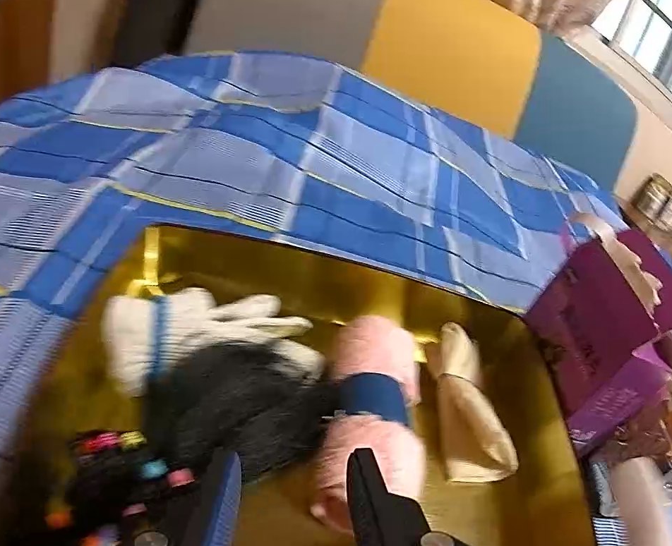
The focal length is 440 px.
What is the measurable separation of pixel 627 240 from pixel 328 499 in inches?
10.10

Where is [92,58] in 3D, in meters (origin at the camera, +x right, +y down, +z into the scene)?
(-0.699, -0.685, 1.050)

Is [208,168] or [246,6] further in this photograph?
[246,6]

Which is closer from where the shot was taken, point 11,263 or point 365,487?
point 365,487

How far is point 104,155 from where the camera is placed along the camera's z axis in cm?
40.9

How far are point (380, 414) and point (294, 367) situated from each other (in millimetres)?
51

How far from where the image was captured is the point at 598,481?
10.04 inches

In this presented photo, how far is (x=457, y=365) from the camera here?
0.895ft

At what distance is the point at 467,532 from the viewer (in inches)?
8.19

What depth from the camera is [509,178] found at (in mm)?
801

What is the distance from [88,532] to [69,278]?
0.632 ft

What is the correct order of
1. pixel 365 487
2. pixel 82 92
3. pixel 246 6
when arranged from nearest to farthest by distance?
pixel 365 487, pixel 82 92, pixel 246 6

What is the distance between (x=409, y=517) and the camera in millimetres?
82

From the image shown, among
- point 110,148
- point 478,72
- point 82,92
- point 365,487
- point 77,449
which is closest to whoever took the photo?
point 365,487

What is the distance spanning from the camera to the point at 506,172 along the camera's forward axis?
814 mm

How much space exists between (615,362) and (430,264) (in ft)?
0.734

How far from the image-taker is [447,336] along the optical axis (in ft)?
0.934

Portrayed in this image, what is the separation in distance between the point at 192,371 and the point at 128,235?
17.7 centimetres

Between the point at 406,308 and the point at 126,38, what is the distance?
3.245 feet

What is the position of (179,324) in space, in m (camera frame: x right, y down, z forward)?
(-0.076, 0.024, 0.202)

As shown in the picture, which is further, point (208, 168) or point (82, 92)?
point (82, 92)

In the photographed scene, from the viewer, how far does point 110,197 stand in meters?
0.342

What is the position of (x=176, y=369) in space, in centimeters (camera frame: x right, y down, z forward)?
(-7.6, 4.5, 19.4)
